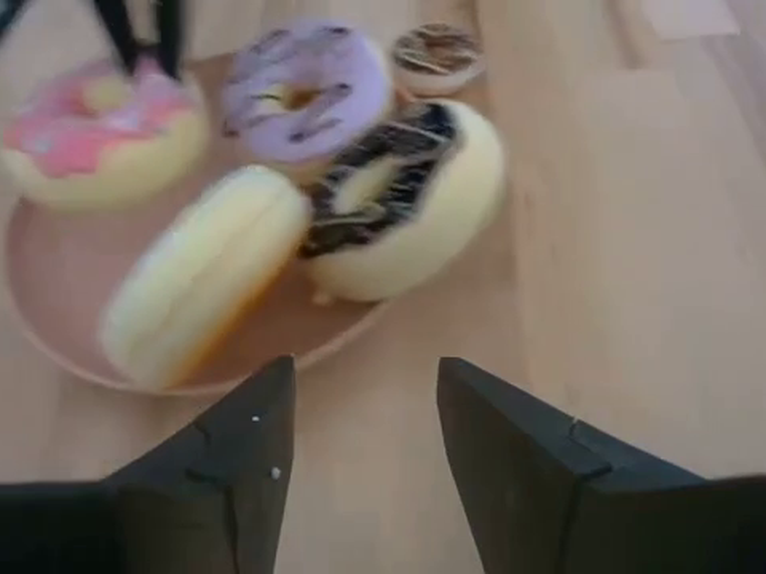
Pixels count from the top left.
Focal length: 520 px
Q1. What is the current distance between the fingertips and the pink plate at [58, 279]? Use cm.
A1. 17.6

